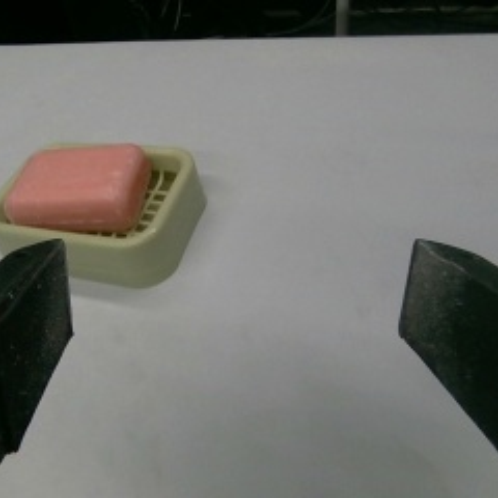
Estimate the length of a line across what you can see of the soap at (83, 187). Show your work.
True size: about 7.9 cm
Edges: (11, 187), (146, 187)
Size in pixels = 146 - 11 = 135 px
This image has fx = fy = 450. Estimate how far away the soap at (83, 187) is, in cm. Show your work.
Distance = focal length * true size / size in pixels = 450 * 7.9 / 135 = 26.3 cm
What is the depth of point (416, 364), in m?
0.193
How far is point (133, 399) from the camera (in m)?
0.208
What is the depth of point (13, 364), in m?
0.072
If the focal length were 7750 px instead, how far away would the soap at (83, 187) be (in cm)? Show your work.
Distance = focal length * true size / size in pixels = 7750 * 7.9 / 135 = 453.5 cm
